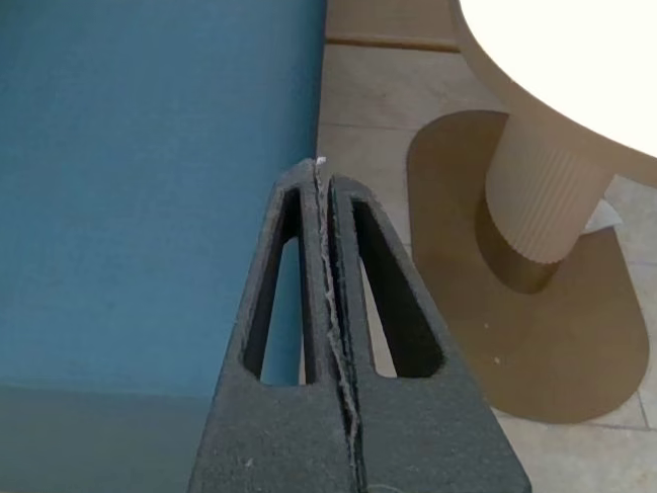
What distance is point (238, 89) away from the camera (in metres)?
0.730

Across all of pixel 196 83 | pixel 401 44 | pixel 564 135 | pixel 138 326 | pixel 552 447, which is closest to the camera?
pixel 564 135

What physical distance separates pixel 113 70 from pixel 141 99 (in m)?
0.068

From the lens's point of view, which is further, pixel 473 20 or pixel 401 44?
pixel 401 44

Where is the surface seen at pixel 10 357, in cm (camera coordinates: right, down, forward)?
(-25.0, 8.8, 49.7)

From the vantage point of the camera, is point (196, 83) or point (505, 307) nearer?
point (196, 83)

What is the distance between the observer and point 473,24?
396mm

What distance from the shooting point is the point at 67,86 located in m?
0.714

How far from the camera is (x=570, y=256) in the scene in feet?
4.081

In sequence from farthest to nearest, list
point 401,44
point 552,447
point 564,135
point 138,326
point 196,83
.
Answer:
1. point 401,44
2. point 552,447
3. point 196,83
4. point 138,326
5. point 564,135

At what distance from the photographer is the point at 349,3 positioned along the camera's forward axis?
4.984ft

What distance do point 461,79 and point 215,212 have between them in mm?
1070

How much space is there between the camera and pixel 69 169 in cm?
63.2

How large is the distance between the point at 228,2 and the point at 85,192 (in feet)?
1.210

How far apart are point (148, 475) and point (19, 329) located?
0.706 feet

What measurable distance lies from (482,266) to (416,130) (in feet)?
1.195

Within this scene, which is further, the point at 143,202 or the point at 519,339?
the point at 519,339

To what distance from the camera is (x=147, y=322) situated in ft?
1.738

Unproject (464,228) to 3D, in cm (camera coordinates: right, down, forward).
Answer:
(24.6, -3.4, 126.3)

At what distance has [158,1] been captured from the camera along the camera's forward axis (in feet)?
2.743

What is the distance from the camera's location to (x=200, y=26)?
80.7cm

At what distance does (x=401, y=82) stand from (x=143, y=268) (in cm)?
108.3

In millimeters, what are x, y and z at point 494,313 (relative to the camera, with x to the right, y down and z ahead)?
(272, 112, 1151)
